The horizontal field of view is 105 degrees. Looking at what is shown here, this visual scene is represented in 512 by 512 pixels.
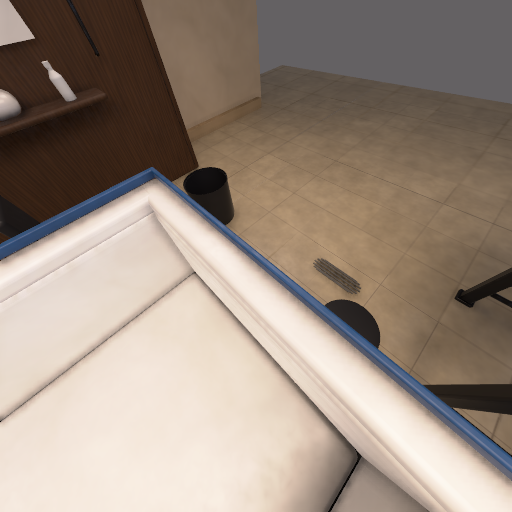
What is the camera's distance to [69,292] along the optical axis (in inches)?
22.82

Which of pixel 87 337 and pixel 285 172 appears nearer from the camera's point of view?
pixel 87 337

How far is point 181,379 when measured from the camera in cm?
68.2

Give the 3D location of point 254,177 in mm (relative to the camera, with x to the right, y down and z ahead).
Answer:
(-16, -843, 2089)

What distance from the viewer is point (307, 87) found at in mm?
3398

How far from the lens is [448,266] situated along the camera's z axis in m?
1.340

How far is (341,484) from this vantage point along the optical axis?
51.9cm

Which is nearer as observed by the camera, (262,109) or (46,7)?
(46,7)

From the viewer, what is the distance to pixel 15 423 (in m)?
0.652

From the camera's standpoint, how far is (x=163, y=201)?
573mm

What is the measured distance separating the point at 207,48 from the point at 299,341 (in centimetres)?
323.4

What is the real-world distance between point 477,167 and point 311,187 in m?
1.598

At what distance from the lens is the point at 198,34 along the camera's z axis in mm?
2113

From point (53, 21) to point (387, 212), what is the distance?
2549 mm

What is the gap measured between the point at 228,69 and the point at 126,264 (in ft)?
10.073

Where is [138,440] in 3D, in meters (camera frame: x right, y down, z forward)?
(-0.363, 0.570, 0.601)

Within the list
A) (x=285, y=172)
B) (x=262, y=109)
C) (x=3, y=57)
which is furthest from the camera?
(x=262, y=109)

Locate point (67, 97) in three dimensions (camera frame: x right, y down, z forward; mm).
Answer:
(-1185, -996, 1222)

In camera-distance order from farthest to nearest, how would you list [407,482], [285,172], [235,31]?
[235,31], [285,172], [407,482]

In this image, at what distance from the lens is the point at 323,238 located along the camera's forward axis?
5.126ft

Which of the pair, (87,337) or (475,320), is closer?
(87,337)

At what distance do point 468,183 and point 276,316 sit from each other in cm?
248.0

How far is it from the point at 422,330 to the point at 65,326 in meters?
1.681
